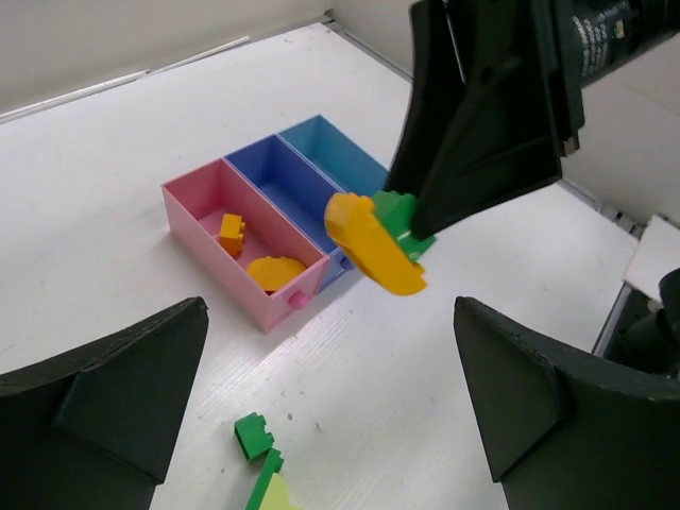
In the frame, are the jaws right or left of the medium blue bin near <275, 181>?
right

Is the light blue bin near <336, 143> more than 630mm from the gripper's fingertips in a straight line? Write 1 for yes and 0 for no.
0

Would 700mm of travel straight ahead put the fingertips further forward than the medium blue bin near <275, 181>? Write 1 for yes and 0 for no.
1

